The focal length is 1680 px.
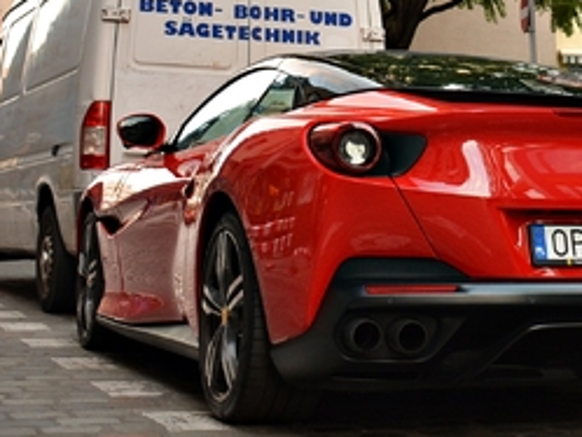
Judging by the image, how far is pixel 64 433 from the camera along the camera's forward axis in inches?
254

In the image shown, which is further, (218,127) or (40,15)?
(40,15)

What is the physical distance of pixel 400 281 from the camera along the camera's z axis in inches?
217

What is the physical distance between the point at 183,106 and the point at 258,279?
4.94 meters

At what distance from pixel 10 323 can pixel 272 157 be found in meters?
5.66

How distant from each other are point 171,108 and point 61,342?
174 centimetres

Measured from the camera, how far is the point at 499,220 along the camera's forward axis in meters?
5.55

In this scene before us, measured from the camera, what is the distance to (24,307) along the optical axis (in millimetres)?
12681

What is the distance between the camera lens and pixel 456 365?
5.59 m

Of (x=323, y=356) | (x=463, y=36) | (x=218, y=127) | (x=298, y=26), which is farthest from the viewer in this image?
(x=463, y=36)

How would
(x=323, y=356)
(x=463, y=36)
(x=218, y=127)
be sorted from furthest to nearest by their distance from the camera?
(x=463, y=36) → (x=218, y=127) → (x=323, y=356)

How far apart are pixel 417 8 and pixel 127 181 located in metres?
18.1

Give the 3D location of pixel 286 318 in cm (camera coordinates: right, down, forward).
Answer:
(-1, 34, 579)

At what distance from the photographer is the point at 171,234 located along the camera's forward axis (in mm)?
7327

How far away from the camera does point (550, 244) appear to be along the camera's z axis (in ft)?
18.4

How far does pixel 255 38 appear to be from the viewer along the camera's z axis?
35.9 feet

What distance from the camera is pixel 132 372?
8378mm

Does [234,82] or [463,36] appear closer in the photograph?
[234,82]

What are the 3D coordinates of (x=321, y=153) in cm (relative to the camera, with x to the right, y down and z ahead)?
(10, -22, 565)

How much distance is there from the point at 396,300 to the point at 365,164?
465 millimetres

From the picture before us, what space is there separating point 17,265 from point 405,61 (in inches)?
535

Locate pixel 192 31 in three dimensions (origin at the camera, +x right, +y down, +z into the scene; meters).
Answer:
(-0.63, -1.20, 10.80)

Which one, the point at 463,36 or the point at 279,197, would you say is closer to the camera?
the point at 279,197
